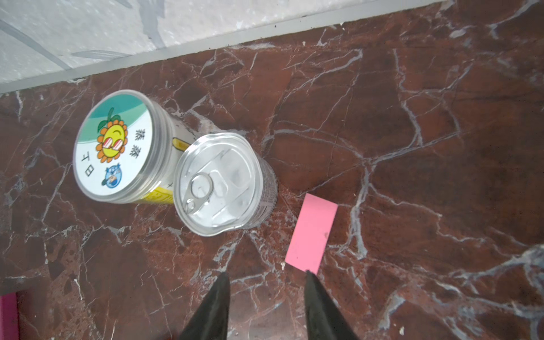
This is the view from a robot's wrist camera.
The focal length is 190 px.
What would you say the width of the pink block is?
Answer: 3 centimetres
Please tell me the depth of the silver can as seen from the camera.
Answer: 15 centimetres
In three-dimensional space, how far apart are the pink block at column 311, row 232 and the silver can at column 219, row 182?
Answer: 9 centimetres
